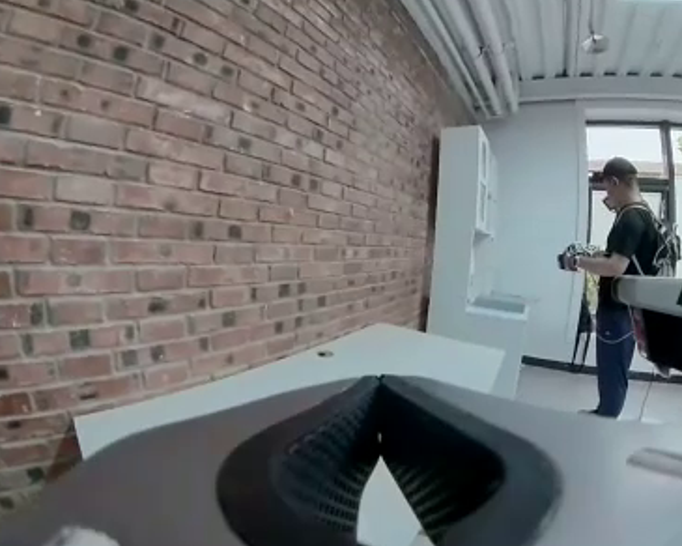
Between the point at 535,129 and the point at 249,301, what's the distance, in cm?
Somewhere around 297.6 cm.
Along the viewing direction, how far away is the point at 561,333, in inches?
87.4 in.
